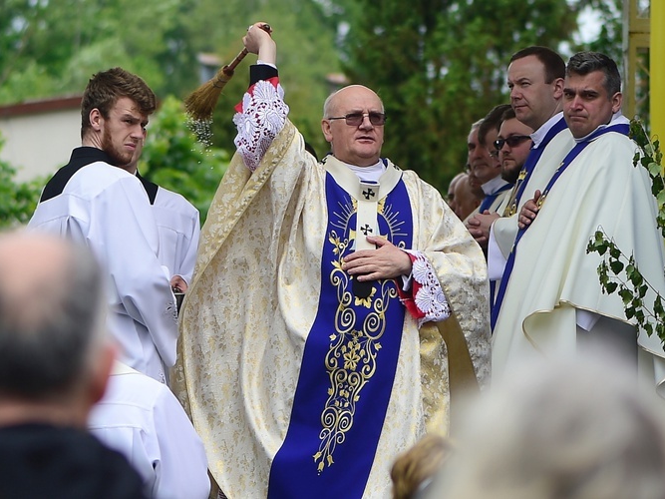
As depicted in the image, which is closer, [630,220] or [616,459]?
[616,459]

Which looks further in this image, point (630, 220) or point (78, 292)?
point (630, 220)

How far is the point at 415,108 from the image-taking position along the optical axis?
37.0m

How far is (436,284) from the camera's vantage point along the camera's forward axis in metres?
10.3

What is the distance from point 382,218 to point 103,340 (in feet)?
22.9

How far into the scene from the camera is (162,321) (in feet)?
31.8

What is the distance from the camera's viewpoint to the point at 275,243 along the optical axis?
1036cm

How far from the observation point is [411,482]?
406 cm

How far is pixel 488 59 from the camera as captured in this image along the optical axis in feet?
118

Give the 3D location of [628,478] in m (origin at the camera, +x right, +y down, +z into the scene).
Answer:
(0.39, 0.30, 3.27)

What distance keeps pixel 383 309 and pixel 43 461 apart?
6.86 metres

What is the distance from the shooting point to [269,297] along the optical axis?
1051 cm

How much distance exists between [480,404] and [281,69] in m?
69.8

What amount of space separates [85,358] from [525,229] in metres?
7.49

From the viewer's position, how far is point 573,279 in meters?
10.2

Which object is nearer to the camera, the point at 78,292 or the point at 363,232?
the point at 78,292

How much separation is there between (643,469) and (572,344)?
681 centimetres

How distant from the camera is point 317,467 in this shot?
991 centimetres

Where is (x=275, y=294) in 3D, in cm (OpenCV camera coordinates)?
(-24, 19, 1044)

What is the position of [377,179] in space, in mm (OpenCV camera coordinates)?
(195, -305, 10803)

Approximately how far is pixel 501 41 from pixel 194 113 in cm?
2576
